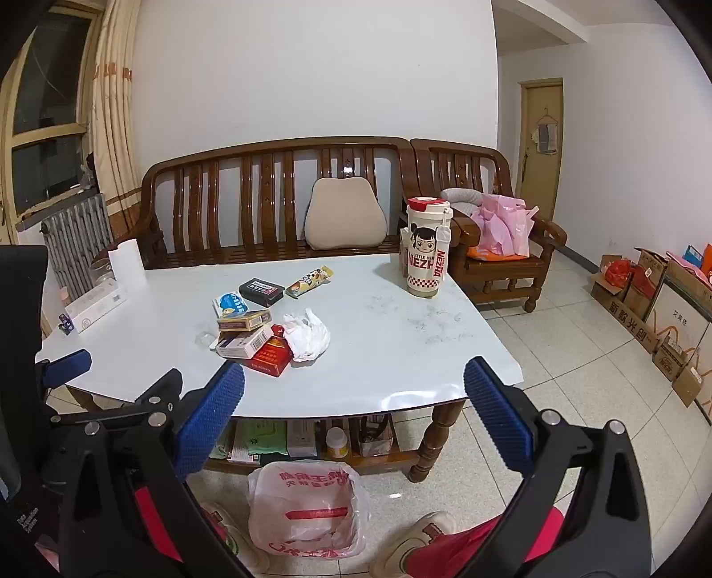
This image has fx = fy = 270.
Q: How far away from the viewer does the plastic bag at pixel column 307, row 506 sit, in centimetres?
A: Close to 54.7 centimetres.
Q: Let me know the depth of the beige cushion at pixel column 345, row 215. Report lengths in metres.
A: I'd estimate 1.347 metres.
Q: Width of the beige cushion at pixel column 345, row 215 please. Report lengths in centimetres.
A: That'd be about 38.4 centimetres.
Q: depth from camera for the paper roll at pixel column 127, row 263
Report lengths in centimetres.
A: About 53.9 centimetres.
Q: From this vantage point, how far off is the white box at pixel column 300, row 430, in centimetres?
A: 56.5 centimetres or so.
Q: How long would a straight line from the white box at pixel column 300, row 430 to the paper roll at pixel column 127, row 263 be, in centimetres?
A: It's about 62.4 centimetres.
